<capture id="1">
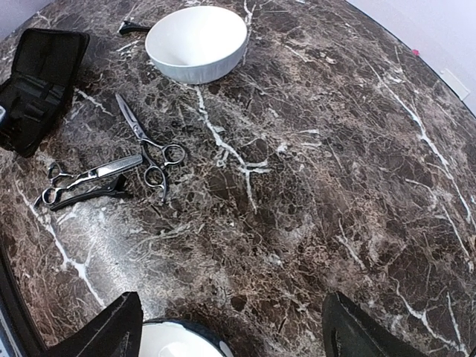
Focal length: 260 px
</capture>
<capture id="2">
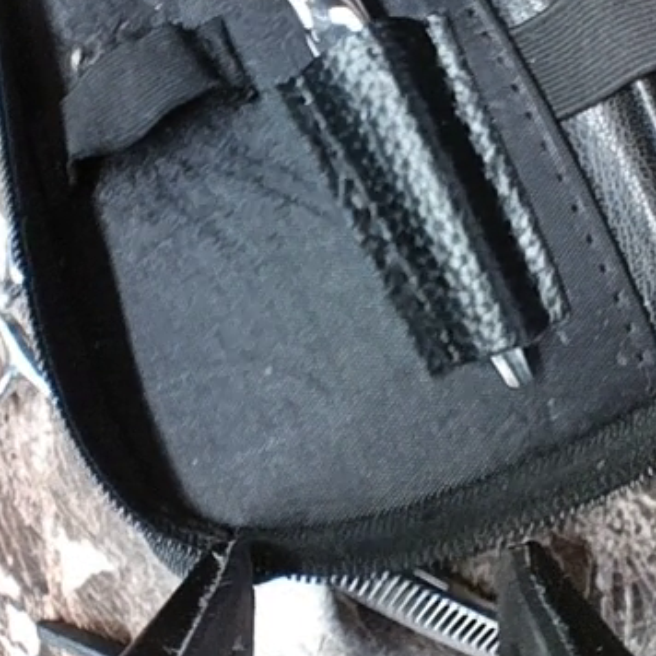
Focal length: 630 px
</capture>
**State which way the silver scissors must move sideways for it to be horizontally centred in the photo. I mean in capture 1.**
right

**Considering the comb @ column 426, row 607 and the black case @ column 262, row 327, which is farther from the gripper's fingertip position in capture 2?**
black case

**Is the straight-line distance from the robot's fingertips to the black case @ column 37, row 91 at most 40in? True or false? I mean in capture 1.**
True.

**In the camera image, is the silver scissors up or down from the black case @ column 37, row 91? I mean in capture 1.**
down

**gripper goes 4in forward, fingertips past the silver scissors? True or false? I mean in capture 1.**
False.

